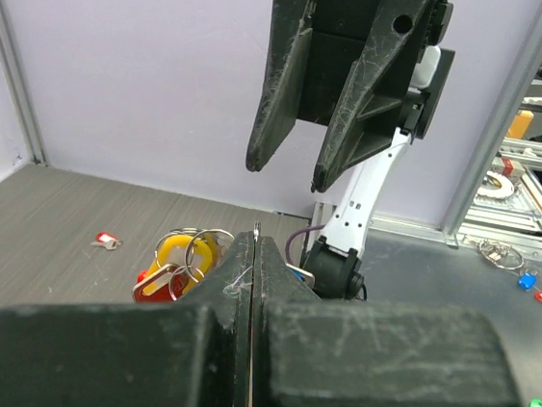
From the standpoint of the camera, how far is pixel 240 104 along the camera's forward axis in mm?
776

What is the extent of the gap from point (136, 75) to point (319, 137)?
0.406 m

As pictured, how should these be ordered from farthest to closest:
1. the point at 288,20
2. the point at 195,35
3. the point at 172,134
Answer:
the point at 172,134
the point at 195,35
the point at 288,20

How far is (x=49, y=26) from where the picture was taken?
75.5 cm

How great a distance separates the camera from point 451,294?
691 millimetres

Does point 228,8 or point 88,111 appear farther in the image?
point 88,111

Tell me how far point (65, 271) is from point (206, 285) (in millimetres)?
658

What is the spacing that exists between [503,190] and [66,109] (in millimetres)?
1106

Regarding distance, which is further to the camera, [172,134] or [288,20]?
[172,134]

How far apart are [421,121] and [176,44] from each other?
484 mm

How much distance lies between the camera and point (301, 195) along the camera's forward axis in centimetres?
87.4

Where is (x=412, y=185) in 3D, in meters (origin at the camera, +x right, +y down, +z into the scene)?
(0.298, -0.039, 0.805)

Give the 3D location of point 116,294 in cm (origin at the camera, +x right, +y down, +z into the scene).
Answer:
(-25.8, 15.2, 61.7)

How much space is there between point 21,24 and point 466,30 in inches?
34.06

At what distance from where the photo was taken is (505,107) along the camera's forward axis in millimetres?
670

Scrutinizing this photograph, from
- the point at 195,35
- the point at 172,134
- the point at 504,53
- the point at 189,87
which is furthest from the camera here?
the point at 172,134

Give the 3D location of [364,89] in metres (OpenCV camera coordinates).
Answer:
(0.039, -0.048, 0.159)

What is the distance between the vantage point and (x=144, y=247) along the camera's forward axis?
71.4cm

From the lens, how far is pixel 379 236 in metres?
0.807

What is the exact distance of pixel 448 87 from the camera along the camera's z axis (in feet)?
2.244

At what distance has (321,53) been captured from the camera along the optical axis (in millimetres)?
203

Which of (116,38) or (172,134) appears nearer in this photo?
(116,38)

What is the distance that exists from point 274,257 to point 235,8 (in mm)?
673
